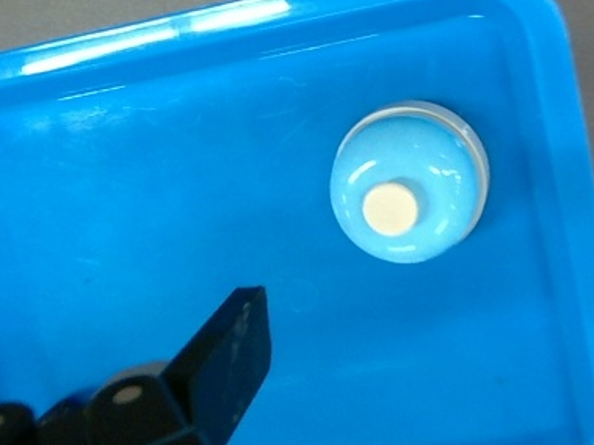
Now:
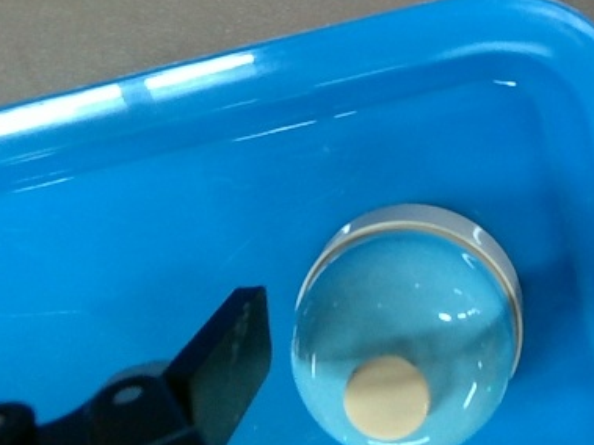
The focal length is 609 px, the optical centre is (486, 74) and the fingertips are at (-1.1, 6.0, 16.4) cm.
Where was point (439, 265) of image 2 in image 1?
[432, 138]
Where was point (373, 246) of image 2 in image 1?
[389, 121]
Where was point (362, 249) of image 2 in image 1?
[381, 122]
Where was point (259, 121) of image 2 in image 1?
[313, 37]
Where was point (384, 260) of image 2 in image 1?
[395, 129]
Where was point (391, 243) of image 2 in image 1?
[400, 120]
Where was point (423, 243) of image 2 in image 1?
[423, 122]
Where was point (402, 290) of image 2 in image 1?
[406, 148]
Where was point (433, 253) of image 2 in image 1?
[429, 129]
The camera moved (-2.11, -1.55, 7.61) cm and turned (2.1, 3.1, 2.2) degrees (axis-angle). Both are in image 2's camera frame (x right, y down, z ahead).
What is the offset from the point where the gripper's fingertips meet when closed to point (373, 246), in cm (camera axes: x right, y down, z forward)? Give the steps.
Same point in image 1: (389, 121)
Lens distortion: small
Corrected for the turn = (389, 121) rotated by (-2.1, -3.1, -2.2) degrees = (357, 149)
Parallax in y = 149 - 246 = -97 px
Pixels from centre = 149 - 74 = 75 px
Depth = (focal length * move down - pixels from centre * move ahead) / parallax = (609 * (-1.55) - 75 * 7.61) / (-97) = (-943.95 - 570.75) / (-97) = -1514.7 / (-97) = 15.6 cm
Right of the camera = (x - centre x) * depth / focal length = (373 - 486) * 15.6 / 609 = -2.9 cm
Down from the camera = (y - centre y) * depth / focal length = (246 - 74) * 15.6 / 609 = 4.4 cm
From the fingertips = (right, down, depth) - fingertips = (-2.9, 4.4, 15.6) - (-1.1, 6.0, 16.4) = (-1.8, -1.6, -0.8) cm
If I closed now, would that point be between the fingertips? maybe
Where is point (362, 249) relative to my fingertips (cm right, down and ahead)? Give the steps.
Same point in image 1: (381, 122)
Lens distortion: small
Corrected for the turn = (381, 122) rotated by (-2.1, -3.1, -2.2) degrees = (349, 150)
Parallax in y = 150 - 249 = -99 px
Pixels from centre = 150 - 74 = 76 px
Depth = (focal length * move down - pixels from centre * move ahead) / parallax = (609 * (-1.55) - 76 * 7.61) / (-99) = (-943.95 - 578.36) / (-99) = -1522.31 / (-99) = 15.4 cm
Right of the camera = (x - centre x) * depth / focal length = (362 - 486) * 15.4 / 609 = -3.1 cm
Down from the camera = (y - centre y) * depth / focal length = (249 - 74) * 15.4 / 609 = 4.4 cm
From the fingertips = (right, down, depth) - fingertips = (-3.1, 4.4, 15.4) - (-1.1, 6.0, 16.4) = (-2.0, -1.6, -1.0) cm
If I closed now, would that point be between the fingertips? maybe
